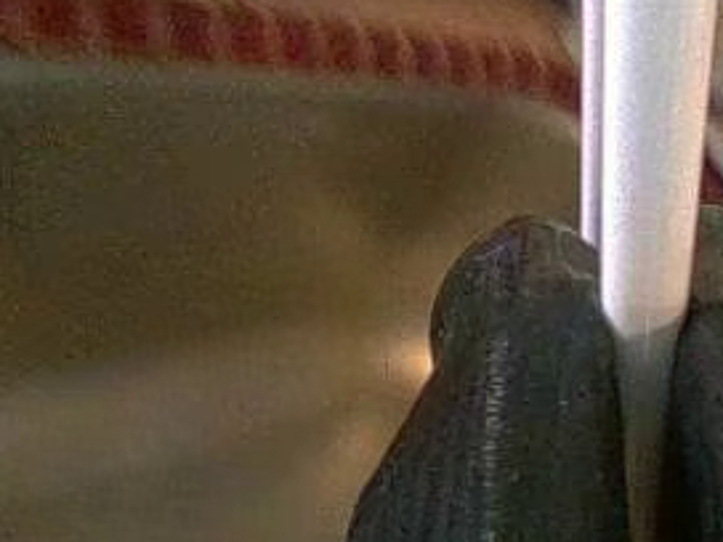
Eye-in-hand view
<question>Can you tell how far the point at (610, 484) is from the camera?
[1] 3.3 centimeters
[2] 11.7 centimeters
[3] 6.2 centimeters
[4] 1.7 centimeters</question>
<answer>3</answer>
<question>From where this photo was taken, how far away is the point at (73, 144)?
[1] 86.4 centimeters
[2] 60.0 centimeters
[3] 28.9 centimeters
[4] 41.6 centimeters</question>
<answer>3</answer>
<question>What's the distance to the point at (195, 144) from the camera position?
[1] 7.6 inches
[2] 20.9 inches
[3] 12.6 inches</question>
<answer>3</answer>
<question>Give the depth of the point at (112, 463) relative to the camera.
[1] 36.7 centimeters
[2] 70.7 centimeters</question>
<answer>1</answer>
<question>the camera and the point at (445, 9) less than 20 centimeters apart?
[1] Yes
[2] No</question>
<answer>2</answer>
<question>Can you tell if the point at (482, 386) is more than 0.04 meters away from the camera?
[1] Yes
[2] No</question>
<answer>1</answer>
